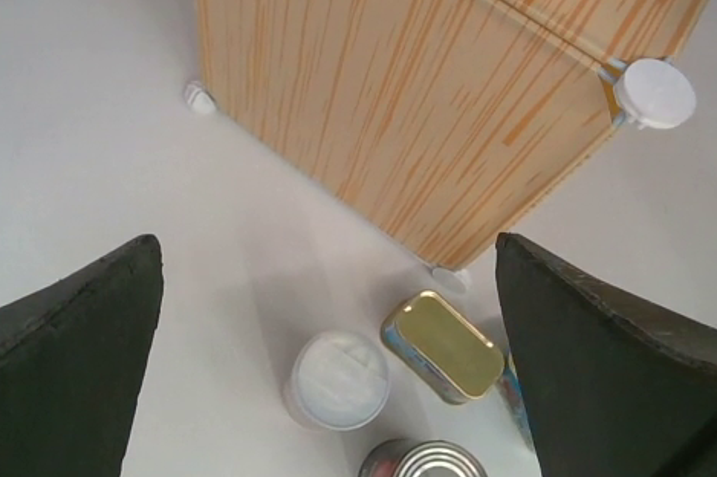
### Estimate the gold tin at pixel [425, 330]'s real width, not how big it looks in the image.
6.3 cm

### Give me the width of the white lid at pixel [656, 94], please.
3.5 cm

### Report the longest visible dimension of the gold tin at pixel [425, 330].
9.8 cm

